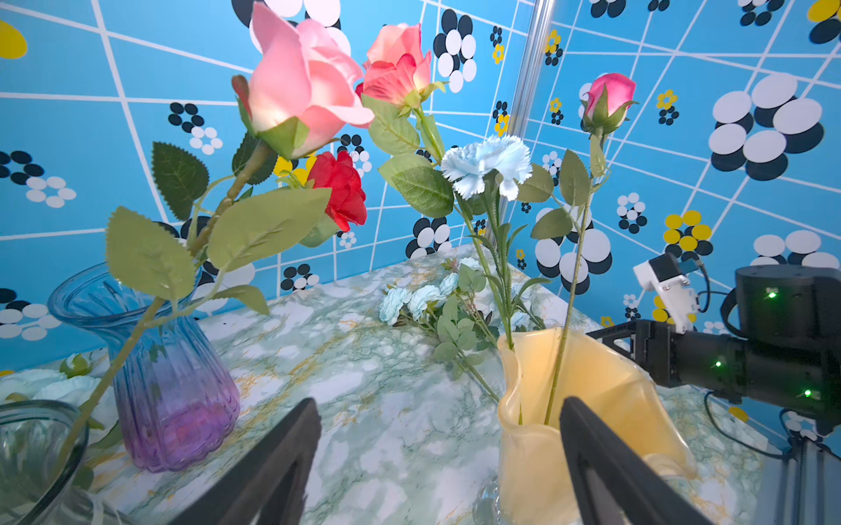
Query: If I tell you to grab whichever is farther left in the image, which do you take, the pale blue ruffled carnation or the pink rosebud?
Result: the pale blue ruffled carnation
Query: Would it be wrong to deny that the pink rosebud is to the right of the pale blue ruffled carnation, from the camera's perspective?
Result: yes
